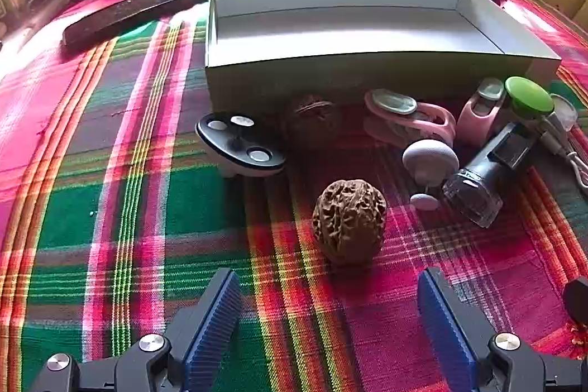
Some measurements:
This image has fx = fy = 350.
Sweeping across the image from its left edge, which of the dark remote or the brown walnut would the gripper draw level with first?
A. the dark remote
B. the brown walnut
A.
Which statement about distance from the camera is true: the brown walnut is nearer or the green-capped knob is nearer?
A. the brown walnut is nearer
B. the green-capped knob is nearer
A.
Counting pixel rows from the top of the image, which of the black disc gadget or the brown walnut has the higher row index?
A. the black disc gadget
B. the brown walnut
B.
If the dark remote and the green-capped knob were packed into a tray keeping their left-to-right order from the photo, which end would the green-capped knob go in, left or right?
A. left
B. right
B.
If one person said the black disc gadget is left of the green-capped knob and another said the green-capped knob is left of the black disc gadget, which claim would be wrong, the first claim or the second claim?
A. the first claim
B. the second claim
B.
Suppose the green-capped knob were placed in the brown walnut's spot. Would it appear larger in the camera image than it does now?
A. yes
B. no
A.
